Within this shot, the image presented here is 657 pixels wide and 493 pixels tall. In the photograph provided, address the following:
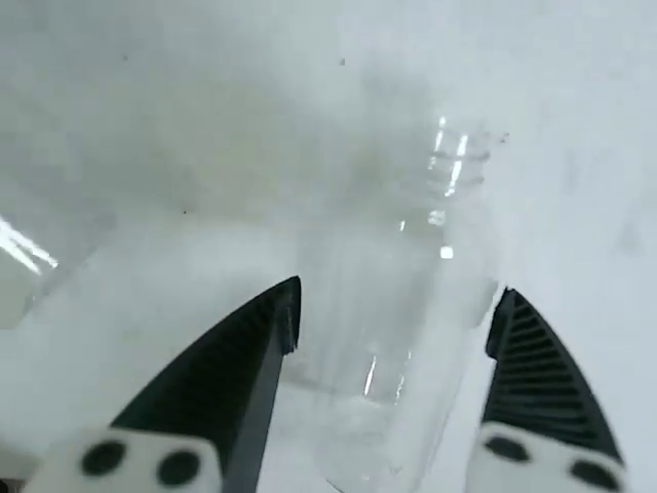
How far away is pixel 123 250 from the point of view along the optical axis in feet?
0.539

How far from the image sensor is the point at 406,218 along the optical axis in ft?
0.524

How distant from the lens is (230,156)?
0.153m

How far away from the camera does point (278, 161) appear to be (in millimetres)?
153

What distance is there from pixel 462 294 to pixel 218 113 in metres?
0.105

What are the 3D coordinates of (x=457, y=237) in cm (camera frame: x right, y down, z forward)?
(4.1, -0.3, 16.2)

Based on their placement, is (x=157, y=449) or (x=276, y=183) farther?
(x=276, y=183)

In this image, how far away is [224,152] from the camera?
15.3 centimetres

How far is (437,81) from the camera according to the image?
145mm

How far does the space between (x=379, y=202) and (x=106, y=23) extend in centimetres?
10.0

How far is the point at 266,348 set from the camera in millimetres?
110

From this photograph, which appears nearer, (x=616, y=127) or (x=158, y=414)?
(x=158, y=414)

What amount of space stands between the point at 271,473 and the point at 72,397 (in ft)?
0.285

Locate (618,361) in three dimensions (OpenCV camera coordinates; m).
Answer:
(0.108, 0.044, 0.180)

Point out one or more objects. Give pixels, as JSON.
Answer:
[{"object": "clear bottle", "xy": [407, 297]}]

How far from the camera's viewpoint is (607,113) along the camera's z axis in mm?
148

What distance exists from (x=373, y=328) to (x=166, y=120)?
0.333 ft

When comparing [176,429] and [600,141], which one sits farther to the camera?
[600,141]
